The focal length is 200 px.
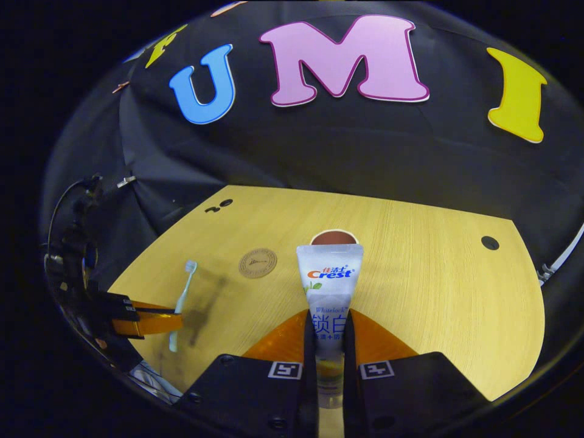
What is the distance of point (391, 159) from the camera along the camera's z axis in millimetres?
425

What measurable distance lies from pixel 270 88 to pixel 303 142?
0.651 feet

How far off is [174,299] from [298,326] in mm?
408

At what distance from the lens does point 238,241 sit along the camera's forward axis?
0.513m

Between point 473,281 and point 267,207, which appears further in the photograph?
point 267,207

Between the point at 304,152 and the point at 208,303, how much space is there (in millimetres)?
499

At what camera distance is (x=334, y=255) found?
138 millimetres

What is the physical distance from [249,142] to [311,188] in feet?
0.906

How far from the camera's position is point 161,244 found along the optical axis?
0.601m

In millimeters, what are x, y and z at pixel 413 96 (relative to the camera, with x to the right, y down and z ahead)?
(235, -298, 271)

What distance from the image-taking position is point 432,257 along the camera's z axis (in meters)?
0.318

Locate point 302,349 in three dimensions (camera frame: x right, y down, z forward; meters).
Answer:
(0.002, 0.079, 0.083)

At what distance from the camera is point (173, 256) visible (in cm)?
51.6

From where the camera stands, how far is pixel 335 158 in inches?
19.92

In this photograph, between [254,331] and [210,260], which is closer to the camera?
[254,331]

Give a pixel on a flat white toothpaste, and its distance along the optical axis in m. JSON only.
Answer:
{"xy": [328, 285], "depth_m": 0.127}

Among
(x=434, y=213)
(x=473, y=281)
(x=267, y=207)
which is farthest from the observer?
(x=267, y=207)

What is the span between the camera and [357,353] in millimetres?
74
